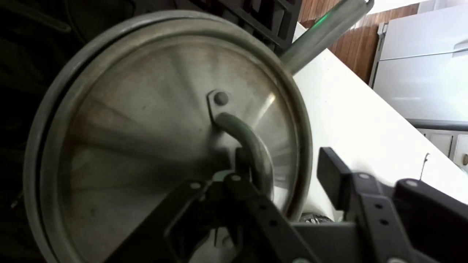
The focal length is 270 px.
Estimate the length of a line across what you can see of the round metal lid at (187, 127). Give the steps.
Real size ≈ 17.8 cm
Edge pixels: (41, 161), (303, 102)
Apparent size = sqrt((303 - 41)^2 + (161 - 102)^2) = 269 px
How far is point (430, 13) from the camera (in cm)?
222.3
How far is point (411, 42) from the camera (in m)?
2.291
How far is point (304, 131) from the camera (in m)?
0.227
